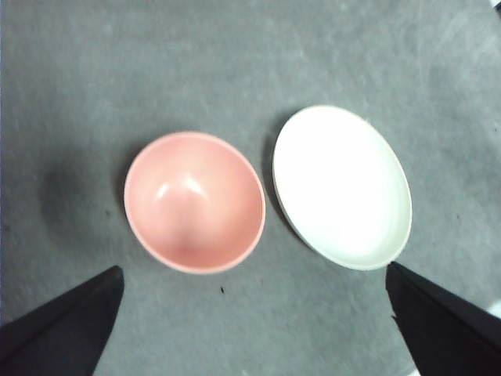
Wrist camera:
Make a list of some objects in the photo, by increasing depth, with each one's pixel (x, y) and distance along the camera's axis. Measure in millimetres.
1. pink bowl: [194, 201], 349 mm
2. white oval plate: [342, 188], 443 mm

